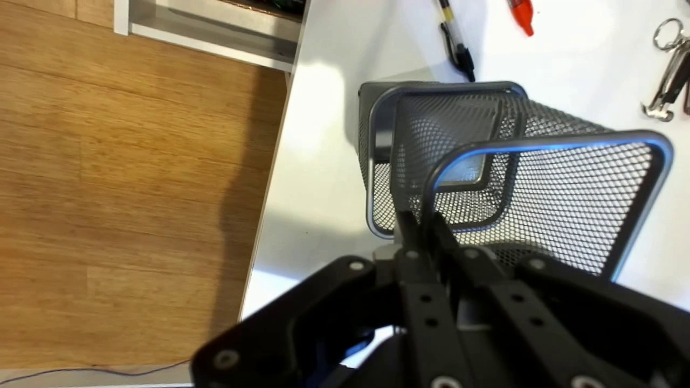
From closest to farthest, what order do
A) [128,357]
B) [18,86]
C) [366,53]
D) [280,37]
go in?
1. [366,53]
2. [280,37]
3. [18,86]
4. [128,357]

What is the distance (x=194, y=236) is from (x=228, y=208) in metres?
0.144

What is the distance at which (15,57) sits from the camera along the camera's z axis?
2.939 feet

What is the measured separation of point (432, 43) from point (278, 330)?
0.930 ft

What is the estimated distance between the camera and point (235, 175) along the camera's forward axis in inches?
43.92

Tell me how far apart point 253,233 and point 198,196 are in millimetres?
195

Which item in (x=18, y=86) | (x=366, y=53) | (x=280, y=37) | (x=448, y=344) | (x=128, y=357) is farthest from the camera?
(x=128, y=357)

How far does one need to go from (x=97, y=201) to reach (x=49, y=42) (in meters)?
0.409

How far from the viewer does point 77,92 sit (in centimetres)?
95.0

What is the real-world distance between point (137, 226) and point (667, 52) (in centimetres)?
120.8

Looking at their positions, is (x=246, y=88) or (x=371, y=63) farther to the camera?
(x=246, y=88)

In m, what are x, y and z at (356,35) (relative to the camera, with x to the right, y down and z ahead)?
(0.007, -0.124, 0.304)

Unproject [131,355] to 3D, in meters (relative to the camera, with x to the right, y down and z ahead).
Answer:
(-0.743, 0.550, 1.364)

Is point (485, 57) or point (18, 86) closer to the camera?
point (485, 57)

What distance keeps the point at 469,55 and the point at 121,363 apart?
5.043 ft

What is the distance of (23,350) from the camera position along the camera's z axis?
1277 millimetres

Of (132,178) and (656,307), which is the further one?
(132,178)

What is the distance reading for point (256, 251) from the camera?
0.385 meters

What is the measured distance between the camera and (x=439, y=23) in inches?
12.20

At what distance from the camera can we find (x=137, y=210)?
1.119 m

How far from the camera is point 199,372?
80 millimetres

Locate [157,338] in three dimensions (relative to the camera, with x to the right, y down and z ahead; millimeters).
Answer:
(-647, 484, 1348)

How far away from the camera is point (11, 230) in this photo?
1086mm
